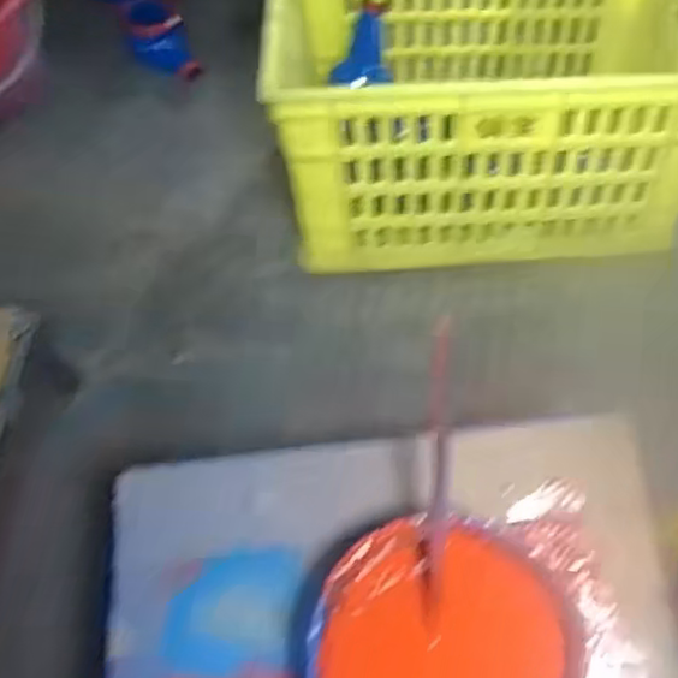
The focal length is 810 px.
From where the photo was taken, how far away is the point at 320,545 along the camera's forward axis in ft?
1.984

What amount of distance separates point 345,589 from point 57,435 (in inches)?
18.61

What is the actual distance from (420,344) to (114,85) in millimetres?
588

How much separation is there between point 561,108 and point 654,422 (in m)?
0.419

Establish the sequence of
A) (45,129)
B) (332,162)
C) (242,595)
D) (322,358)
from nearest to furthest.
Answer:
(242,595) < (332,162) < (322,358) < (45,129)

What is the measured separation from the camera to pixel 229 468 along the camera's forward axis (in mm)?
611

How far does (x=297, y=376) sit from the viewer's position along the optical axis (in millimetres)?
1007

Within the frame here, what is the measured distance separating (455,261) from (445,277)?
23 mm

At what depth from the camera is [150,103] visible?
1232mm

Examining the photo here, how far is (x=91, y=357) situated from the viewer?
99.5 centimetres

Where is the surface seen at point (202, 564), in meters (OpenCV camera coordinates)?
(-0.085, 0.150, 0.602)

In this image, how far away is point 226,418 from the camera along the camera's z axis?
99.1 cm

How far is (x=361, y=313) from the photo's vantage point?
40.31 inches

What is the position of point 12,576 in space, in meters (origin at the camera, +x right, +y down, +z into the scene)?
(-0.286, 0.211, 0.844)

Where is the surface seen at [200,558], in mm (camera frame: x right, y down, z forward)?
(-87, 146, 603)

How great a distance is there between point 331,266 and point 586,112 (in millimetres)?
365

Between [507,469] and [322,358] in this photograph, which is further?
[322,358]

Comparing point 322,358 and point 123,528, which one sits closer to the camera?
point 123,528

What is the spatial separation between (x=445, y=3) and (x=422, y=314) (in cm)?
42.2

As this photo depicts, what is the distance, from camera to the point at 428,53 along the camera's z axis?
1.117 meters

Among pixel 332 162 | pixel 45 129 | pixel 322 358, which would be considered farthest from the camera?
pixel 45 129

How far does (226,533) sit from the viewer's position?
60.4cm

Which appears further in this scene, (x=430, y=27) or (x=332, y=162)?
(x=430, y=27)
